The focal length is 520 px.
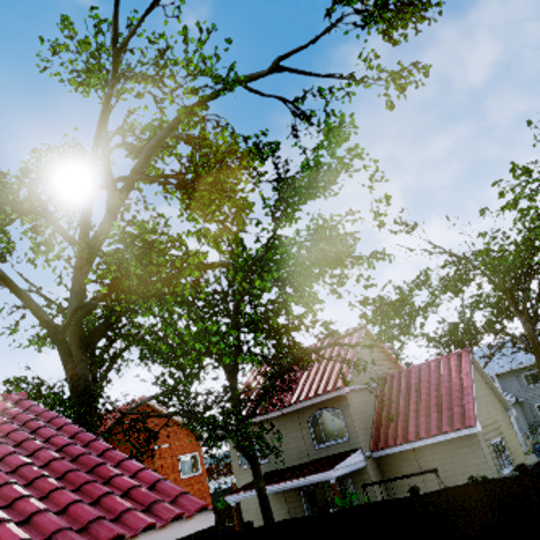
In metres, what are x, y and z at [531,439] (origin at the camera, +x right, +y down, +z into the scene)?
(20.15, 12.80, 42.36)

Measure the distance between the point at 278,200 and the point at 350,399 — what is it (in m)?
14.3

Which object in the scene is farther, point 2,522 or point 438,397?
point 438,397

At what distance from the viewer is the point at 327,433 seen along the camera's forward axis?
30.1 metres

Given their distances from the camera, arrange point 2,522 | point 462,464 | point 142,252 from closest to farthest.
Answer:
point 2,522 → point 142,252 → point 462,464

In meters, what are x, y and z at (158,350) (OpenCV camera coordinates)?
(-4.42, 3.05, 21.09)

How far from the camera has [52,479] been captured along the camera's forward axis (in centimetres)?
874

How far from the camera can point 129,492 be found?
29.1 ft

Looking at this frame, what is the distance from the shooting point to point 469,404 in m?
24.1

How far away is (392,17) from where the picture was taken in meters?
21.6

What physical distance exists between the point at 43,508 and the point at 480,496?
435 inches

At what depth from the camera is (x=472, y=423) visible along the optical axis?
23.3m

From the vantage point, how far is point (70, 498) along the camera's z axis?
8.15 m

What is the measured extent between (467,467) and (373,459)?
14.0 feet

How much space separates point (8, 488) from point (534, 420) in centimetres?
5652

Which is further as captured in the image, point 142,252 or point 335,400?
point 335,400

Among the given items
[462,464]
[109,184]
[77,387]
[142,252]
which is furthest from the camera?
[462,464]

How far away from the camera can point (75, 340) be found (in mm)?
19669

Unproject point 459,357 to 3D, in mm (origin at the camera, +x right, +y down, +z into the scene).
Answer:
(9525, 4193, 27041)

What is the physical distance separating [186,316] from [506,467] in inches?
745

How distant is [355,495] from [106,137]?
19097 mm

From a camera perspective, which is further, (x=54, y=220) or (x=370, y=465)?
(x=370, y=465)

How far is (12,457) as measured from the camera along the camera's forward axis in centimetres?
915
